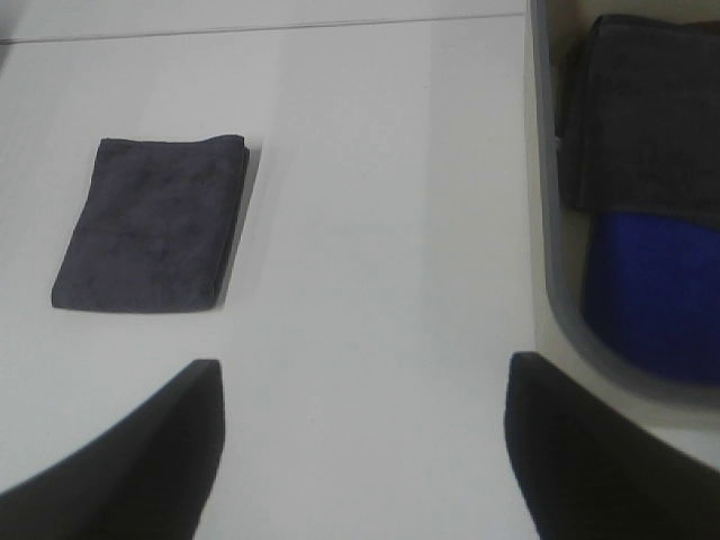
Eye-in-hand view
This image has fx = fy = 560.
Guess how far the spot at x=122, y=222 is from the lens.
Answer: 52.4 centimeters
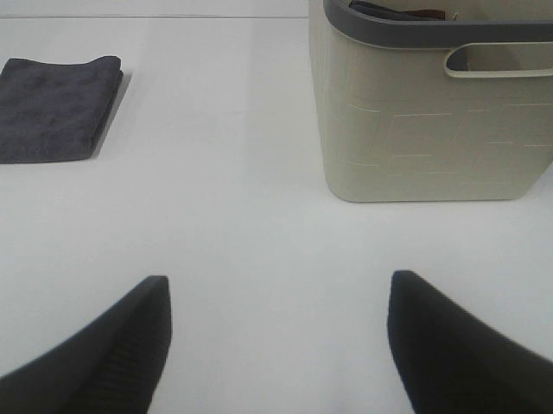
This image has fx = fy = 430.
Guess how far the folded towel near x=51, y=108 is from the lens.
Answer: 52.7 centimeters
